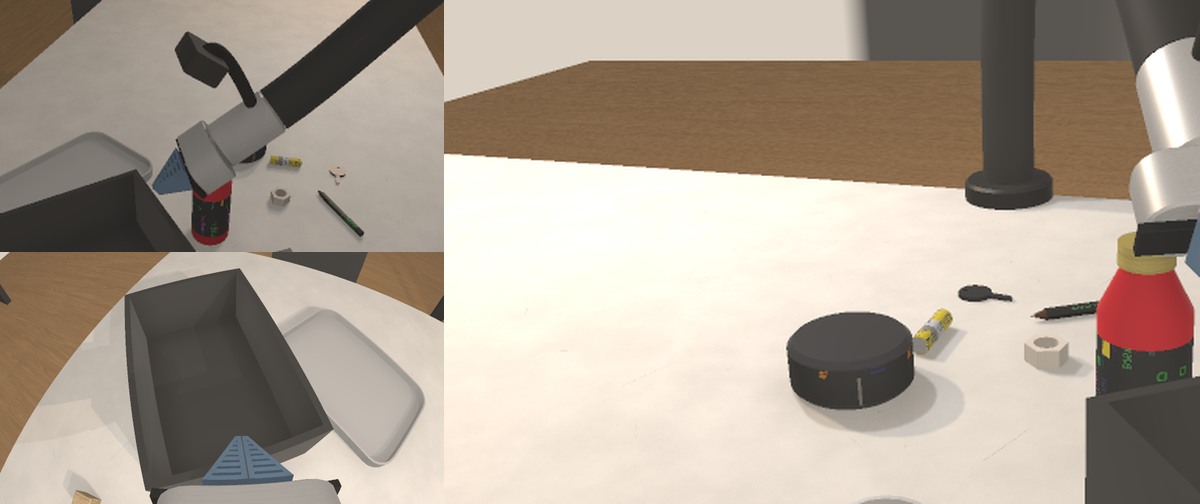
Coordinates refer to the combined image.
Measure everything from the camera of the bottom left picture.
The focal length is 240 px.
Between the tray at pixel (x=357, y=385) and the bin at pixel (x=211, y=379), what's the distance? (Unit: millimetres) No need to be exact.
201 millimeters

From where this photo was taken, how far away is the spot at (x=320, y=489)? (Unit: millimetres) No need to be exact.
85 millimeters

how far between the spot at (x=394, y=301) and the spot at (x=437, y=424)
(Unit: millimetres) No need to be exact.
276 millimeters

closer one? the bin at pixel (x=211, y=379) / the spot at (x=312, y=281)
the bin at pixel (x=211, y=379)

